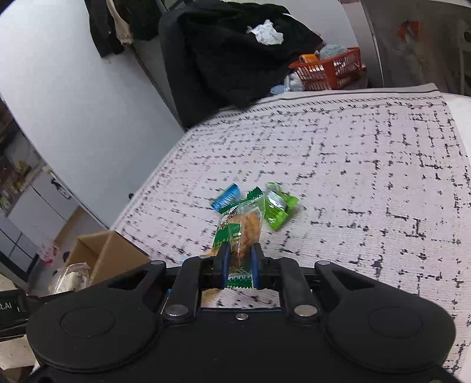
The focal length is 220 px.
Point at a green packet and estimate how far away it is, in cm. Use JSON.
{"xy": [239, 226], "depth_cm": 14.4}
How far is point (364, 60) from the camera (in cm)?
41.0
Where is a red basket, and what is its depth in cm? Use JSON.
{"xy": [336, 72], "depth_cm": 40.3}
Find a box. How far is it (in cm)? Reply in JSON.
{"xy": [108, 254], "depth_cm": 23.1}
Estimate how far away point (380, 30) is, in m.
0.470
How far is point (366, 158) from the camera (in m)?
0.250
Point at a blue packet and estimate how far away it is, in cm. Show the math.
Pixel: (231, 194)
Edges: (214, 209), (239, 189)
Apparent size = sqrt((239 - 214)^2 + (209 - 189)^2) = 32 px
Actual size: about 4.6 cm
Distance from the camera = focal length * actual size / apparent size = 220 * 4.6 / 32 = 31.6 cm
